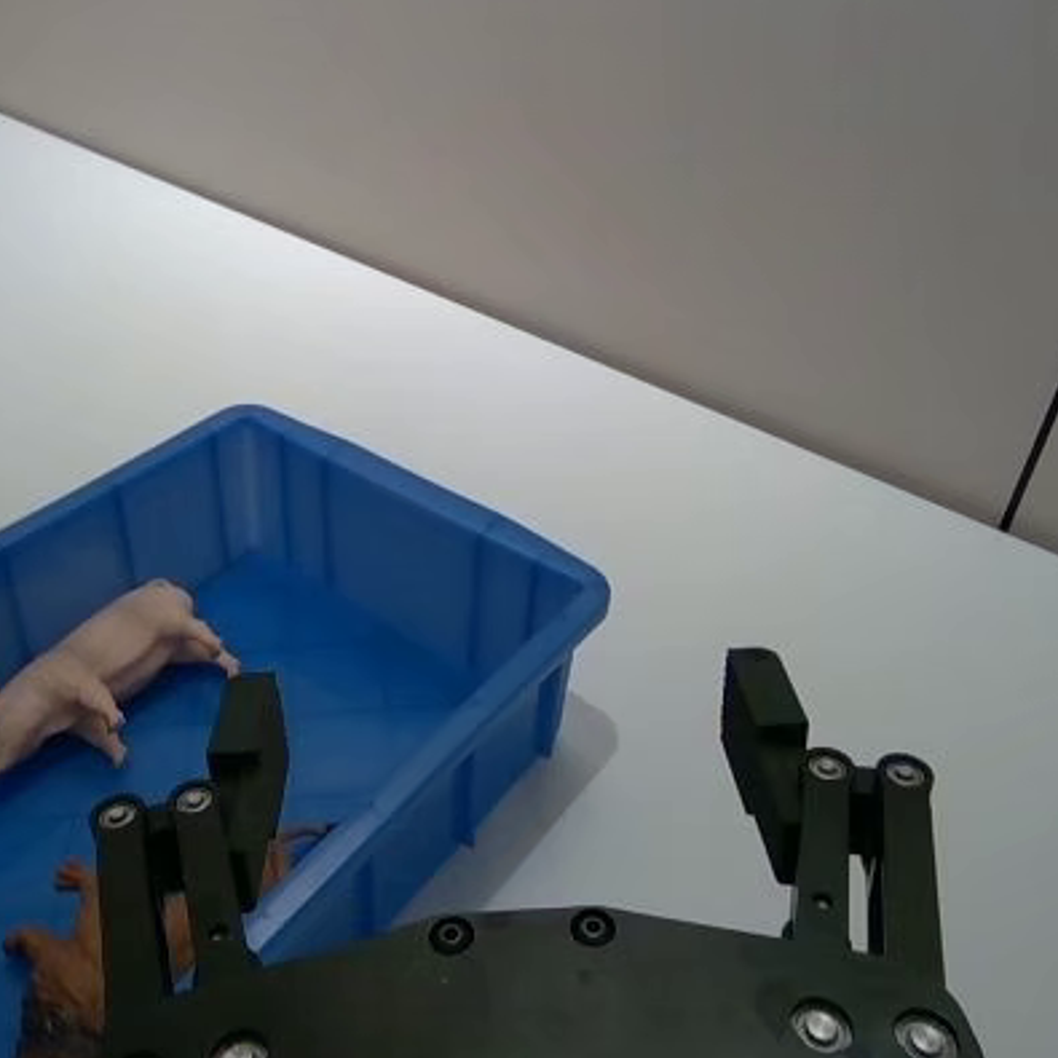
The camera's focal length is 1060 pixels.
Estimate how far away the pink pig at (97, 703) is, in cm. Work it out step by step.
True span ≈ 4.4 cm
Endpoints: (64, 642), (124, 752)
Span in pixels = √((124 − 64)² + (752 − 642)²) = 125 px
Distance = focal length × true span ÷ span in pixels = 1060 × 4.4 ÷ 125 = 37.3 cm
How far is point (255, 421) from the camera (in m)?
0.42
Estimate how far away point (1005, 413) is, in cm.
48.6
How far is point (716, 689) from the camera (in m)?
0.41
